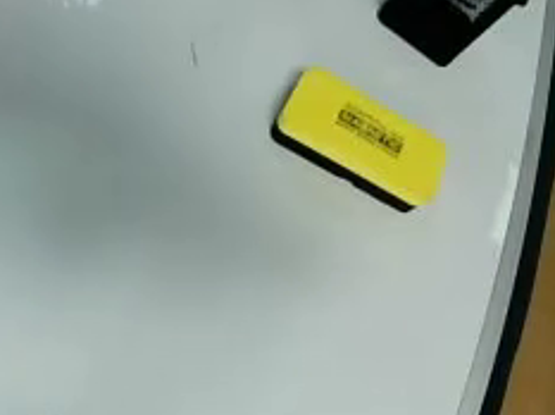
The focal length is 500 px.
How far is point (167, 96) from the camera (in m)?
0.292
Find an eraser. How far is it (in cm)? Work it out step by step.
Pixel: (358, 139)
Endpoints: (284, 96), (438, 181)
Size in pixels = sqrt((438 - 284)**2 + (181 - 96)**2) = 176 px
Actual size ~ 11.2 cm
Distance from the camera = focal length * actual size / size in pixels = 500 * 11.2 / 176 = 31.8 cm
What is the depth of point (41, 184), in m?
0.246
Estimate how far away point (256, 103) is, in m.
0.315
